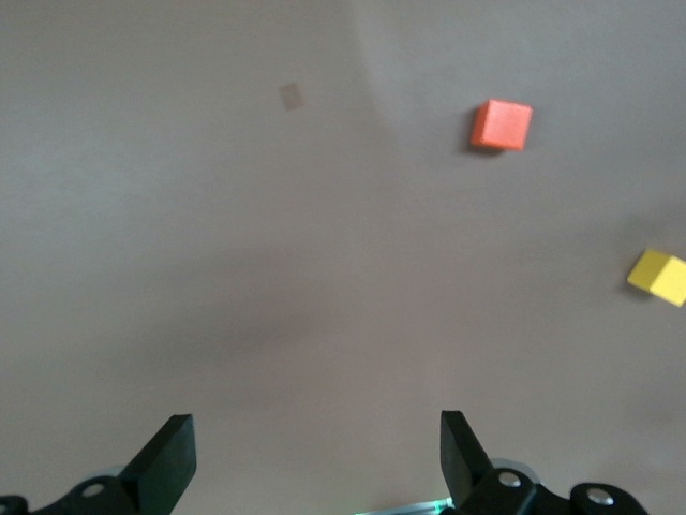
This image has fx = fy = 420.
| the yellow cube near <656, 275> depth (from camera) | 20.9 in |
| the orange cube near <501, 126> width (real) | 2.6 in |
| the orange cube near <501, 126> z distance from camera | 18.8 in |
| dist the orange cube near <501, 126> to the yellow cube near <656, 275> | 11.3 in |
